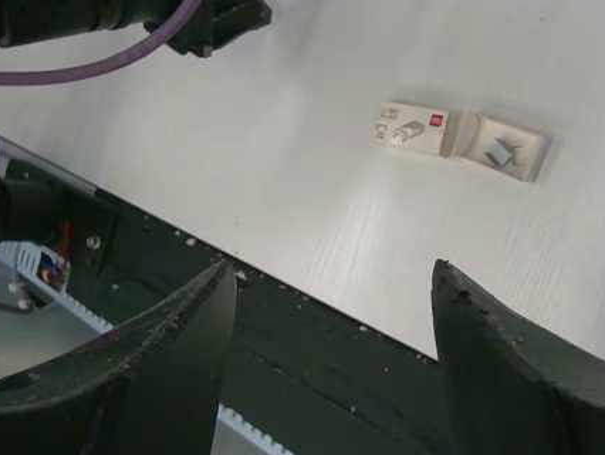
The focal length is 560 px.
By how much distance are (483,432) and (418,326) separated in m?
0.30

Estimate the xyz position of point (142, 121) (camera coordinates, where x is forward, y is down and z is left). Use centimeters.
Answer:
(55.2, -10.4, 15.5)

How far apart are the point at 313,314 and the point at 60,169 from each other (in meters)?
0.35

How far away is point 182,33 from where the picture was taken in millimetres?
367

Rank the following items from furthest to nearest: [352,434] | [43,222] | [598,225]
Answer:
1. [43,222]
2. [352,434]
3. [598,225]

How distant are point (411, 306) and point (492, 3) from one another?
215mm

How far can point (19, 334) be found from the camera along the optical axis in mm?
652

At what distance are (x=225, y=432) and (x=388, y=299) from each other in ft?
0.64

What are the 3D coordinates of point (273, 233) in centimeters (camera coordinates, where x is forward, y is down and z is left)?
(46.0, 0.5, 2.3)

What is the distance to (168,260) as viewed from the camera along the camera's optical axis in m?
0.52

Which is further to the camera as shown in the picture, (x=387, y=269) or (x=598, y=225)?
(x=387, y=269)

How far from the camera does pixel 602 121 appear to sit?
1.053ft

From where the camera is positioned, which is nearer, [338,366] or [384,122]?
[384,122]

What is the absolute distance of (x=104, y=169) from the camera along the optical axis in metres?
0.58

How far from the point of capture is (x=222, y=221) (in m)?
0.49

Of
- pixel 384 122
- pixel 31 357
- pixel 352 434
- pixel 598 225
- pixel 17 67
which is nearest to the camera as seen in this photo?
pixel 598 225

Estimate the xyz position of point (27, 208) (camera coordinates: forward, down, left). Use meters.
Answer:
(0.563, -0.020, 0.268)

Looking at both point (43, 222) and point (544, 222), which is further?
point (43, 222)

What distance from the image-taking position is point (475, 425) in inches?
4.03

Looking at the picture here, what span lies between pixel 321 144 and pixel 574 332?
0.22 metres

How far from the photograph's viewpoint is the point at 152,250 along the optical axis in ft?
1.76

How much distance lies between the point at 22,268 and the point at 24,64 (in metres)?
0.24

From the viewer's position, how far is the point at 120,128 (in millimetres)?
570
